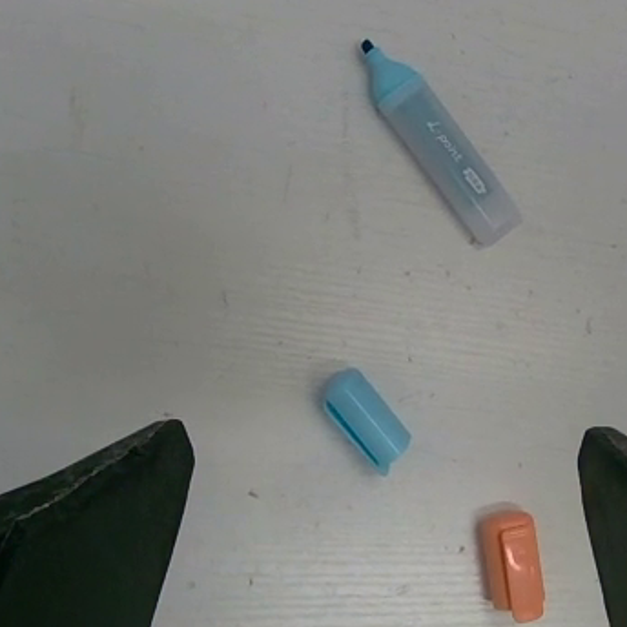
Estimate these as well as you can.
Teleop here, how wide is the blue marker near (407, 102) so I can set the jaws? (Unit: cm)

2 centimeters

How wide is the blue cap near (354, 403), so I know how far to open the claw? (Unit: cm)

2 centimeters

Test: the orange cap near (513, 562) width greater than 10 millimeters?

yes

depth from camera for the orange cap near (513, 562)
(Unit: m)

0.31 meters

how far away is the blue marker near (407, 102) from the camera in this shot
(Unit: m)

0.31 meters

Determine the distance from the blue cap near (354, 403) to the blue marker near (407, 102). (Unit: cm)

13 centimeters

